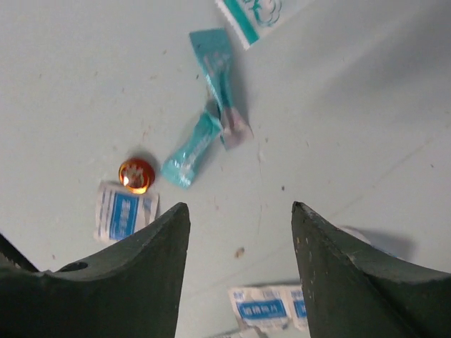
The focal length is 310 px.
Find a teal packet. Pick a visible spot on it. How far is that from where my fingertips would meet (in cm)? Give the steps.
Where the fingertips would meet: pixel (240, 208), depth ≈ 14.9 cm
Teal packet: pixel (210, 41), depth ≈ 17.8 cm
Ahead = object depth - fingertip depth = 17.8 - 14.9 = 2.9 cm
Right of the fingertips ≈ -1.7 cm
Down from the fingertips ≈ -9.4 cm
Total distance = √(ahead² + right² + down²) = √(2.9² + (-1.7)² + (-9.4)²) = 10.0 cm
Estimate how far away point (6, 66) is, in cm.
21.8
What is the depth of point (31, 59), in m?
0.21
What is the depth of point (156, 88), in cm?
20.4
